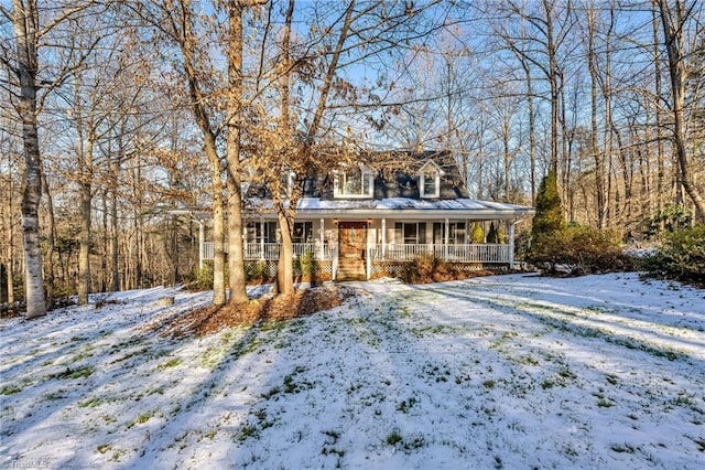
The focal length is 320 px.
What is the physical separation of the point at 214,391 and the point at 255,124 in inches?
187

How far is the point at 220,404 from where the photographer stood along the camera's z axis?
3.38 m

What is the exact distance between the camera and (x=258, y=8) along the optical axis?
409 cm

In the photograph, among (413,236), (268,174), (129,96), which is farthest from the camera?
(413,236)

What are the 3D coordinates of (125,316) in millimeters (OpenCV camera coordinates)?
(-5632, 2005, 7859)

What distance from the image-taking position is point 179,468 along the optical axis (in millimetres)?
2424

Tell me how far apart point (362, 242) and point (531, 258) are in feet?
24.3

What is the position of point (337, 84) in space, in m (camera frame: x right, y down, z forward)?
(-0.26, -2.58, 5.45)

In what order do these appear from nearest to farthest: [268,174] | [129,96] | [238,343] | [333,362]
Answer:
[333,362] → [238,343] → [268,174] → [129,96]

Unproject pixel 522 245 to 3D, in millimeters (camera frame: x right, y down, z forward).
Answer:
(10237, 629, 19094)

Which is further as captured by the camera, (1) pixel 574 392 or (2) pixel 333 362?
(2) pixel 333 362

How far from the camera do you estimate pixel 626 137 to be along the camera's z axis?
17.8m

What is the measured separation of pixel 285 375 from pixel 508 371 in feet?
8.76

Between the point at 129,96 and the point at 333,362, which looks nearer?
the point at 333,362

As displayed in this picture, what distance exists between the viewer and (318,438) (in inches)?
106

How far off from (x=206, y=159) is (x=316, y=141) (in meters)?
3.04

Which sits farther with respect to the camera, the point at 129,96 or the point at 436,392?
the point at 129,96

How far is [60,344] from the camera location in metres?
5.72

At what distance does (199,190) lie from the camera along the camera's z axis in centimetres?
763

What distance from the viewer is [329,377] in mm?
3838

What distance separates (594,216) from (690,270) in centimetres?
2278

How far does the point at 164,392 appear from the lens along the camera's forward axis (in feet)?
12.3

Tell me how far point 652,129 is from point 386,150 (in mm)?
8866
